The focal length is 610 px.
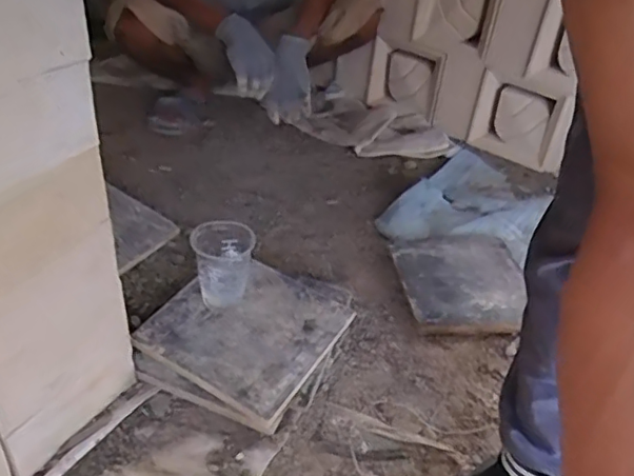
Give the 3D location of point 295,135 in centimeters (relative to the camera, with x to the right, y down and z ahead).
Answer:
(-5.4, -25.6, 152.1)

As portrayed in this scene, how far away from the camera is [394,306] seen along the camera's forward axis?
1040 mm

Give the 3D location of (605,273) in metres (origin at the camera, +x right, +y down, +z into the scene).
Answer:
(0.152, 0.019, 0.323)

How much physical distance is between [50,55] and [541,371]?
56.6 centimetres

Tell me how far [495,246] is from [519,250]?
0.154ft

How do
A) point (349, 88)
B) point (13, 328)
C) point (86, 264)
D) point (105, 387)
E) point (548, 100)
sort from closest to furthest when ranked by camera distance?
point (13, 328), point (86, 264), point (105, 387), point (548, 100), point (349, 88)

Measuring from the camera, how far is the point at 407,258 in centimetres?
112.5

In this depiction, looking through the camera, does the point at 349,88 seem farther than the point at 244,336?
Yes

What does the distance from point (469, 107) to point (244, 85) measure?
0.57 m

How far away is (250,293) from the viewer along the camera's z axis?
0.97 m

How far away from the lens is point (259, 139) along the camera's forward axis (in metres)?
1.47

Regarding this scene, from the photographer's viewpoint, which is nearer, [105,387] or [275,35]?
[105,387]

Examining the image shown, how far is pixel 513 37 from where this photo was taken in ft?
4.49

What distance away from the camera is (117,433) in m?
0.82

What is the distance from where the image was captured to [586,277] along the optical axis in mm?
330

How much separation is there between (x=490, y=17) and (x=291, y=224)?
26.85 inches

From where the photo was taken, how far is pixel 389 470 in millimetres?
802

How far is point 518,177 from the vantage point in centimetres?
143.7

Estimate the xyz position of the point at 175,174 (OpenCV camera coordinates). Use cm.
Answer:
(-31.7, -14.2, 136.4)

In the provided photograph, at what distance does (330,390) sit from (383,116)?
85.4 cm

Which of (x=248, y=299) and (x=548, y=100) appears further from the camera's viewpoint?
(x=548, y=100)

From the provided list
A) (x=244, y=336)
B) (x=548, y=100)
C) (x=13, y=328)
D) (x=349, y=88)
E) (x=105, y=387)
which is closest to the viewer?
(x=13, y=328)

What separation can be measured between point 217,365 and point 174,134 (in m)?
0.76
